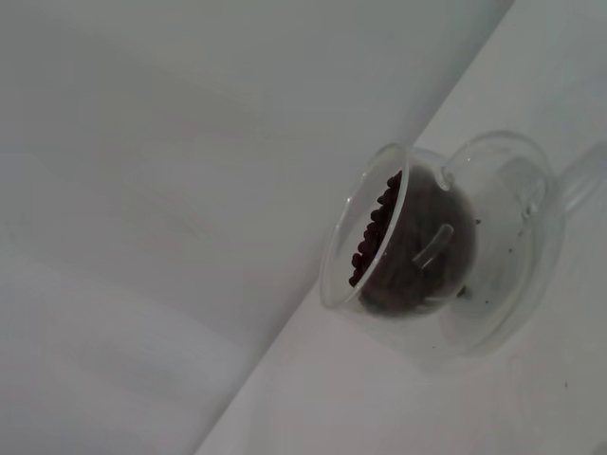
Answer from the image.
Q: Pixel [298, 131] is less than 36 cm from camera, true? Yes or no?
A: no
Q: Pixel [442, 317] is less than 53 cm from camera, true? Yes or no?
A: yes
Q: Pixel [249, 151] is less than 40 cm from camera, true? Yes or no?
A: no
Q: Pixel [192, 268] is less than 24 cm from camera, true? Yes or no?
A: no
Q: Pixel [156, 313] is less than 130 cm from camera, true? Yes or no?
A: yes
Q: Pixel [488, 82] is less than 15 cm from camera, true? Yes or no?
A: no
